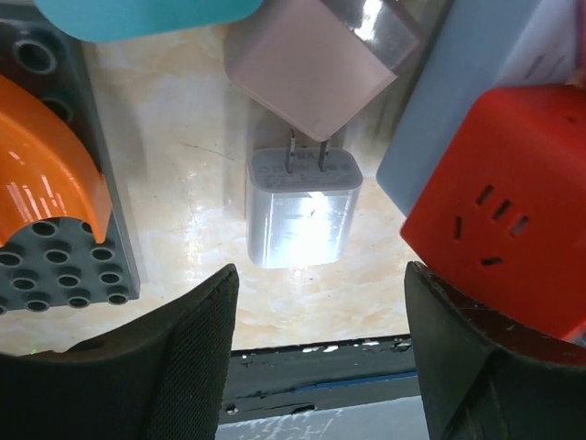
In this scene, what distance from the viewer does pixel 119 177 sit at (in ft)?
0.509

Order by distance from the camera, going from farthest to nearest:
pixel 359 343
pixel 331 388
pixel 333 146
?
pixel 331 388
pixel 359 343
pixel 333 146

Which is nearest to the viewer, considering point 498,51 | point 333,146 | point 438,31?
point 498,51

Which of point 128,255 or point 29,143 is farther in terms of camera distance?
point 128,255

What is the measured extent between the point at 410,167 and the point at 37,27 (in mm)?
118

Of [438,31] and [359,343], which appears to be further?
[359,343]

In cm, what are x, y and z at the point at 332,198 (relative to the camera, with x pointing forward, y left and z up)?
(14.3, -1.5, 0.8)

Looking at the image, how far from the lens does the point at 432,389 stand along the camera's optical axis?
0.361 feet

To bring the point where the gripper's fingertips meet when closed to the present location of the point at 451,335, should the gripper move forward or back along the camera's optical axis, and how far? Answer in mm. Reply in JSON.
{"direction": "back", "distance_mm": 54}

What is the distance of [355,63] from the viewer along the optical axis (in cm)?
10.9

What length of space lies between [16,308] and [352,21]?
183 mm

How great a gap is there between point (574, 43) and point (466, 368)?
9.8 cm

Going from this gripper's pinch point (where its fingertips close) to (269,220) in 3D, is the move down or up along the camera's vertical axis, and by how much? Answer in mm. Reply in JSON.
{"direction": "up", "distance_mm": 19}

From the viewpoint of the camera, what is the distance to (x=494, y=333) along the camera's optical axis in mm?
81

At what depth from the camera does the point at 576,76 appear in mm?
117

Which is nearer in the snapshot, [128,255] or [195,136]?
[195,136]

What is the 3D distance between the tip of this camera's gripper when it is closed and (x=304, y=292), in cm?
9.0

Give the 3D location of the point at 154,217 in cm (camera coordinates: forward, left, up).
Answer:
(17.3, 5.9, 0.1)

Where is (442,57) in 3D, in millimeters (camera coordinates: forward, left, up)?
(123, -48, 52)

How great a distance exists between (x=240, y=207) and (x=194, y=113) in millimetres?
50

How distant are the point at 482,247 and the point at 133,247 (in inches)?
5.77

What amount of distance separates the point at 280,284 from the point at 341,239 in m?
0.076

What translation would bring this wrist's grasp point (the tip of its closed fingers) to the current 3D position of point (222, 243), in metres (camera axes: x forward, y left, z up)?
(0.043, 0.045, 0.008)

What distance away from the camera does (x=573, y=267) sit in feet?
0.283

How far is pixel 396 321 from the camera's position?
0.936 feet

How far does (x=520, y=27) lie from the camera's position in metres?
0.099

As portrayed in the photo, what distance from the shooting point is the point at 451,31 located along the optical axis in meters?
0.119
